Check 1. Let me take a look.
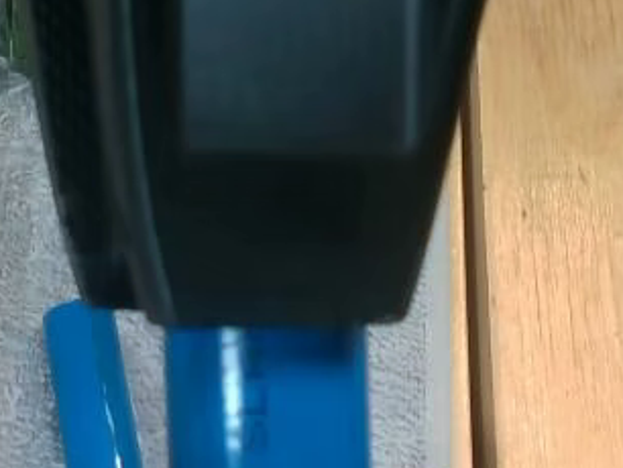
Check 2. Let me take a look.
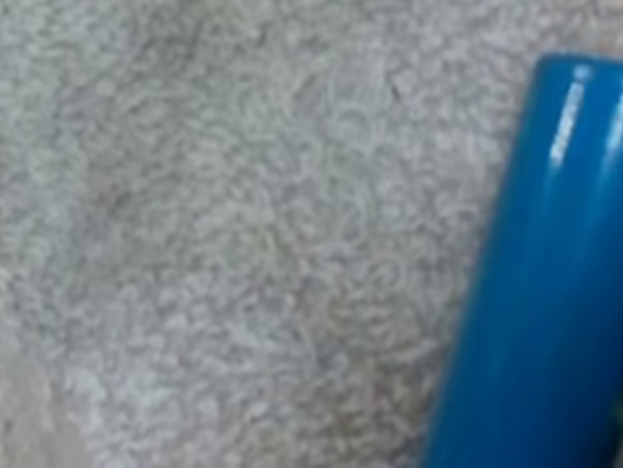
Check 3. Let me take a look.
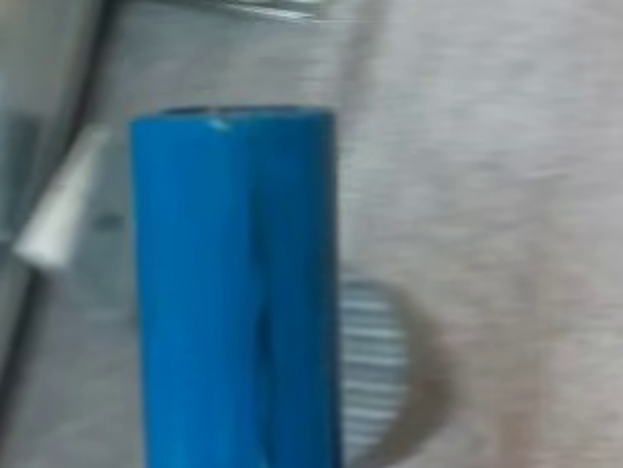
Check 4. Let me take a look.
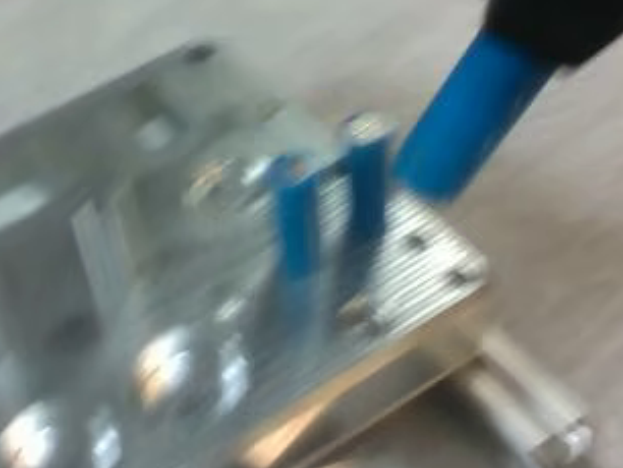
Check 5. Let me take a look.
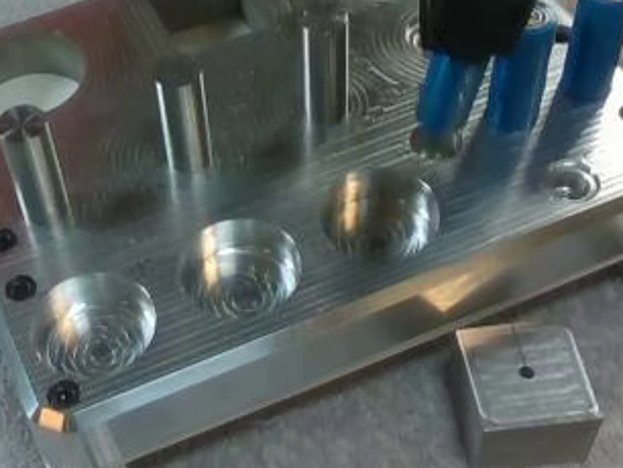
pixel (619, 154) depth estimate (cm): 44.0
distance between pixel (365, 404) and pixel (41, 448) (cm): 11.9
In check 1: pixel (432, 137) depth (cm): 8.1
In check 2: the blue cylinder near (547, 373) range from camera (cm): 11.9
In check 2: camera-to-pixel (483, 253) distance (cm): 12.8
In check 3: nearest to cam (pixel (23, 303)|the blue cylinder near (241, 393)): blue cylinder near (241, 393)
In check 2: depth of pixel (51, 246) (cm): 14.2
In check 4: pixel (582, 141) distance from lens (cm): 56.6
